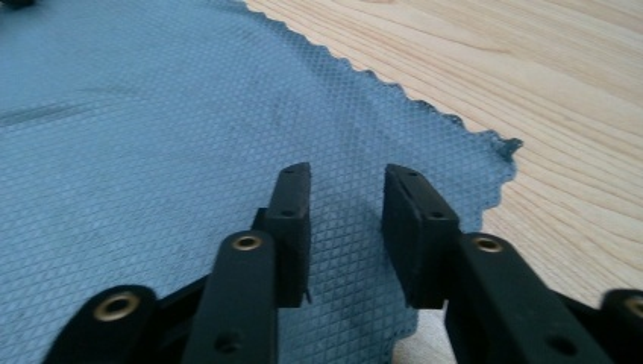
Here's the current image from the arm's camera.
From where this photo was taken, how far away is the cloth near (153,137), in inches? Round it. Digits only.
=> 5
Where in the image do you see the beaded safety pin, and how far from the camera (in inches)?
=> Not in the image
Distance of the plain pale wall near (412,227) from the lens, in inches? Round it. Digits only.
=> No plain pale wall in this image
